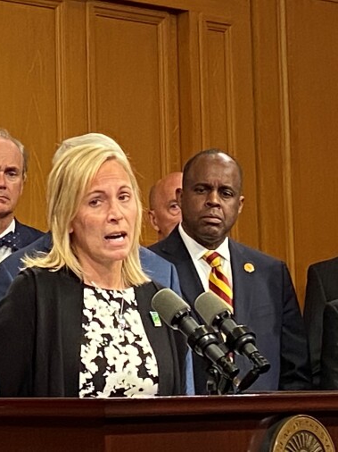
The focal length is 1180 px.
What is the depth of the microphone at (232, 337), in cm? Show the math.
Edge pixels: (198, 295), (270, 368)
Real span parallel to the image plane ≈ 20.4 cm
Apparent span = √((270 - 198)² + (368 - 295)²) = 103 px
Distance from the camera = focal length × real span / apparent span = 1180 × 20.4 / 103 = 233.7 cm
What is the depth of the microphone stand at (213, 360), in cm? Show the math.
Edge pixels: (200, 325), (228, 393)
Real span parallel to the image plane ≈ 14.5 cm
Apparent span = √((228 - 200)² + (393 - 325)²) = 74 px
Distance from the camera = focal length × real span / apparent span = 1180 × 14.5 / 74 = 231.2 cm
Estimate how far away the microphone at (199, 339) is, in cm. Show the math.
Edge pixels: (155, 293), (237, 375)
Real span parallel to the image plane ≈ 23.2 cm
Apparent span = √((237 - 155)² + (375 - 293)²) = 116 px
Distance from the camera = focal length × real span / apparent span = 1180 × 23.2 / 116 = 236.0 cm
